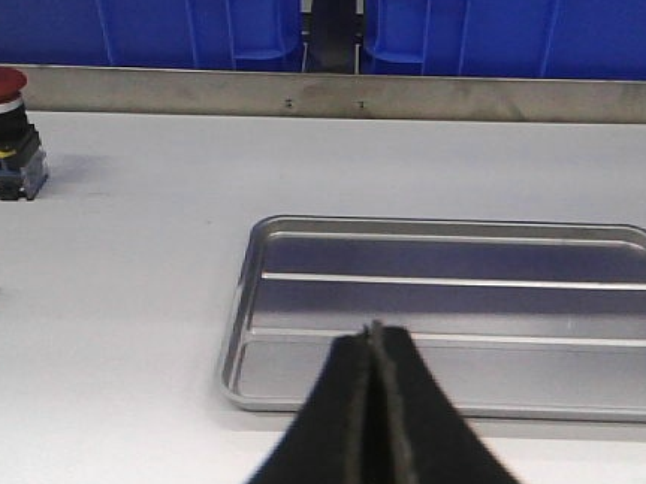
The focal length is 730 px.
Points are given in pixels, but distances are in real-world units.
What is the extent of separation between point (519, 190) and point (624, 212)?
0.219ft

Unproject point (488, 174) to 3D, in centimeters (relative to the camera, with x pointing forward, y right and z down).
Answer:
(50.3, 11.4, -4.7)

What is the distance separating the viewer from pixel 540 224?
43.0 cm

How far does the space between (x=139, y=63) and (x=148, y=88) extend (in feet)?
0.07

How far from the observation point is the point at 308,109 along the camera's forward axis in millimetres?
575

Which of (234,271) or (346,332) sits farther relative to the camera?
(234,271)

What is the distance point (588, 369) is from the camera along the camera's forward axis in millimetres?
347

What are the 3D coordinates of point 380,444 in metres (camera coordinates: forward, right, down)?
(0.094, 0.007, 0.025)

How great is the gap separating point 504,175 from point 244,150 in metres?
0.19

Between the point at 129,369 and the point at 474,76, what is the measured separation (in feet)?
1.12

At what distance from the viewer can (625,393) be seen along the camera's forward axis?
0.34m

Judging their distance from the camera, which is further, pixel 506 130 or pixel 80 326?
pixel 506 130

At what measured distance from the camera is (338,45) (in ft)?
1.94

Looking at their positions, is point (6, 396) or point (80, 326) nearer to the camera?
point (6, 396)

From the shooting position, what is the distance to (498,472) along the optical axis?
0.08 meters

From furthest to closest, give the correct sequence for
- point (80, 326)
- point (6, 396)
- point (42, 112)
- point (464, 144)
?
point (42, 112) → point (464, 144) → point (80, 326) → point (6, 396)

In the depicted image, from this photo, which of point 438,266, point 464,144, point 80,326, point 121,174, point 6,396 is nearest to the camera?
point 6,396

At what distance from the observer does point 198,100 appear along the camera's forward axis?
57.5cm

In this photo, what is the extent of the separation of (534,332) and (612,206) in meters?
0.14

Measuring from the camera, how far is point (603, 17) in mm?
520

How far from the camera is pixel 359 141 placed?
542 mm

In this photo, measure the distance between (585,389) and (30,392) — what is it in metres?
0.25

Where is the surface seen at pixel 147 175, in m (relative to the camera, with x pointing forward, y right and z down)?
(0.502, -0.118, -0.045)
